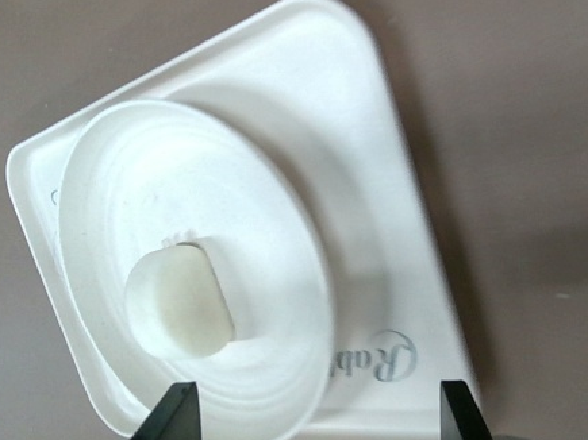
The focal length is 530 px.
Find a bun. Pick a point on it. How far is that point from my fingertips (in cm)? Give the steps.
Where the fingertips would meet: pixel (318, 400), depth ~ 16.4 cm
Bun: pixel (183, 301), depth ~ 28.5 cm
Ahead = object depth - fingertip depth = 28.5 - 16.4 = 12.1 cm
Right of the fingertips ~ -8.2 cm
Down from the fingertips ~ -1.0 cm
Straight-line distance = sqrt(ahead**2 + right**2 + down**2) = sqrt(12.1**2 + (-8.2)**2 + (-1.0)**2) = 14.7 cm
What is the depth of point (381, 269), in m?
0.242
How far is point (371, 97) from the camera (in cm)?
22.2
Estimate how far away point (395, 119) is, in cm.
22.0
